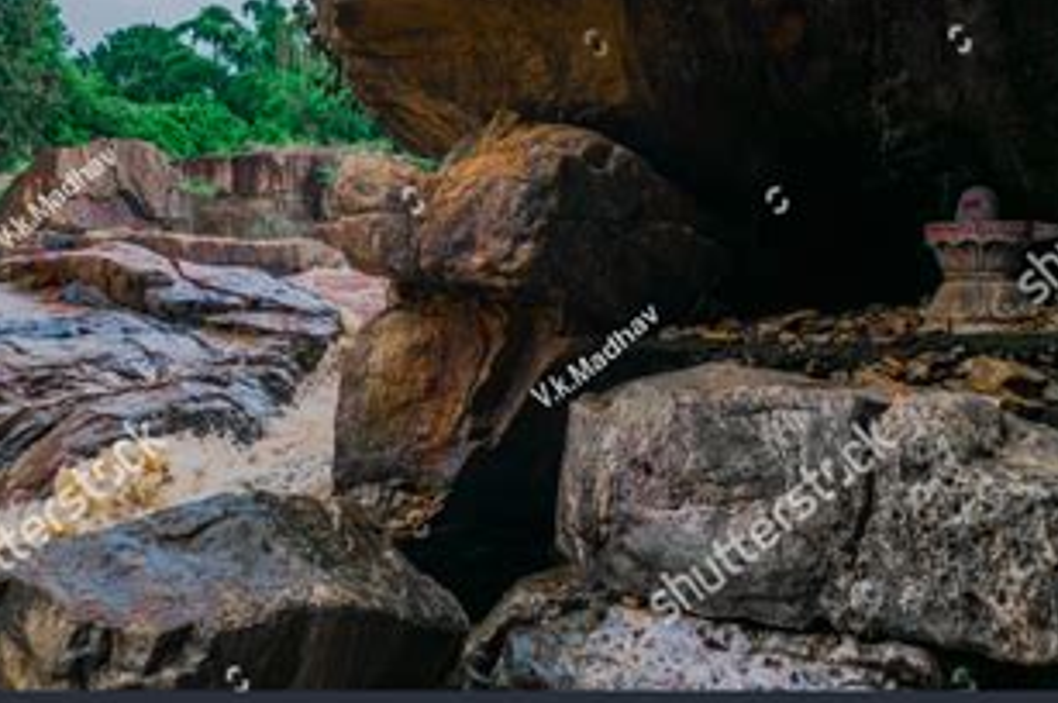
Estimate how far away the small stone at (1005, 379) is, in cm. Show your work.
Edges: (963, 369), (1045, 387)
Real size ≈ 30.1 cm
Apparent size = √((1045 − 963)² + (387 − 369)²) = 84 px
Focal length ≈ 1330 px
Distance from the camera = focal length × real size / apparent size = 1330 × 30.1 / 84 = 476.6 cm
